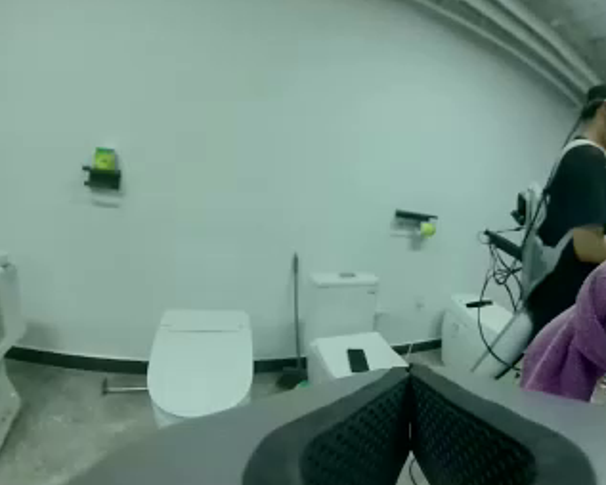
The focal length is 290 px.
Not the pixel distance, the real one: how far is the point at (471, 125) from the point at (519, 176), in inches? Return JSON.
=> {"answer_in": 27.5}
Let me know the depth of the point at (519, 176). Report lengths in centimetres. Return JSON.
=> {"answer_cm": 190.6}
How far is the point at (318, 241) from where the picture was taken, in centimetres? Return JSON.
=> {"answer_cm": 169.9}
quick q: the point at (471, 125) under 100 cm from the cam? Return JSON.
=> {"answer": false}
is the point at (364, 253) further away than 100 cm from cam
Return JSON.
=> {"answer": true}
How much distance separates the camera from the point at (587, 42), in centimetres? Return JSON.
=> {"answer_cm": 126.1}
